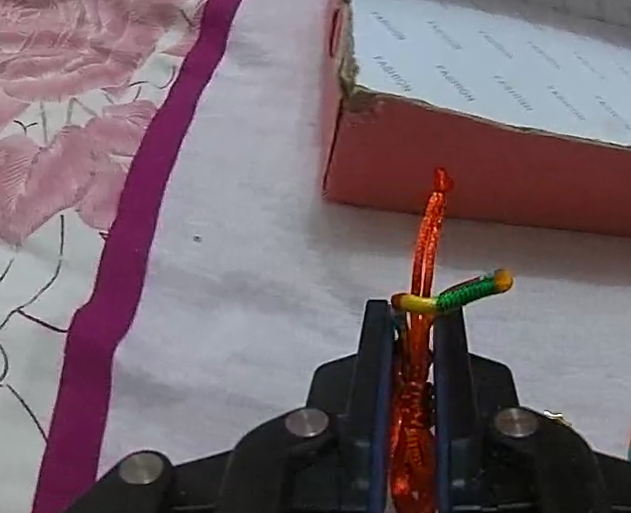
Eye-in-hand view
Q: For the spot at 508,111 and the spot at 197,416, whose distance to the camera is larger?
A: spot at 508,111
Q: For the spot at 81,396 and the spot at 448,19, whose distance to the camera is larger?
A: spot at 448,19
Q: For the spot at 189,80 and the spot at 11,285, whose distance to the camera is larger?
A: spot at 189,80
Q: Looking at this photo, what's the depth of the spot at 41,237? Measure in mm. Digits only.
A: 149
